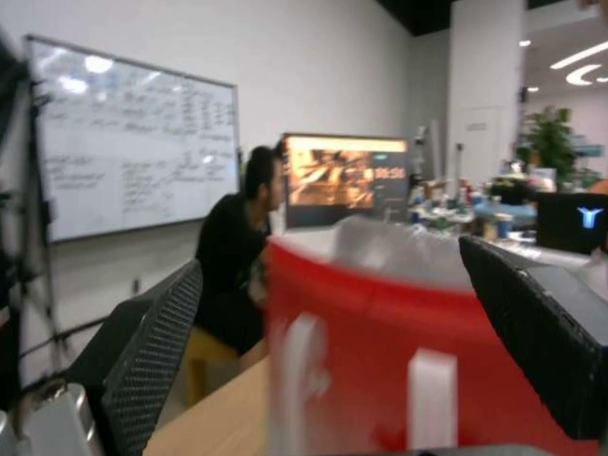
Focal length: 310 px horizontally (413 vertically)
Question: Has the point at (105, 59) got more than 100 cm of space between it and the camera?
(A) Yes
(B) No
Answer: A

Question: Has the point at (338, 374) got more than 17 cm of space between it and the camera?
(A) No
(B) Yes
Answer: B

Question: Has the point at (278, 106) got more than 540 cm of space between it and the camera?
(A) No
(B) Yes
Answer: A

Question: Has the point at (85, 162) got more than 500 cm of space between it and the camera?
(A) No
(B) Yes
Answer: A

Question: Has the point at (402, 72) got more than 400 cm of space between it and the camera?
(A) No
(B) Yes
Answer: B

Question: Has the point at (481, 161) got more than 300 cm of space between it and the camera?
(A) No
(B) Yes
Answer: B

